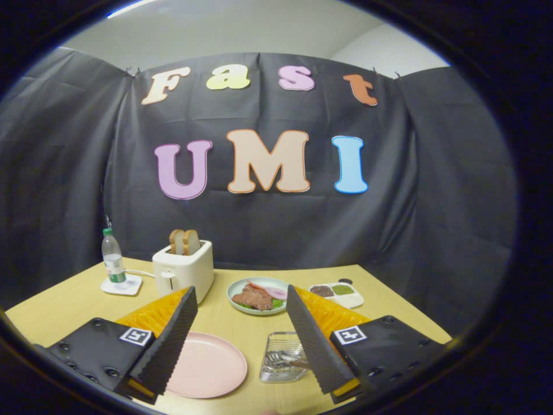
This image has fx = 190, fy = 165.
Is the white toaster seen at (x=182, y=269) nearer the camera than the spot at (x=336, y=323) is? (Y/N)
N

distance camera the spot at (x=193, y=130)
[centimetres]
About 75.5 cm

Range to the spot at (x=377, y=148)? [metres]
About 0.810 m

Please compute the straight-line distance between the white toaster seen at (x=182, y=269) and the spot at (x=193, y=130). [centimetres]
About 71.2 cm

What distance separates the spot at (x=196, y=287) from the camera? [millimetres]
About 420 mm

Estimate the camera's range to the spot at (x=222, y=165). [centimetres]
About 77.6 cm

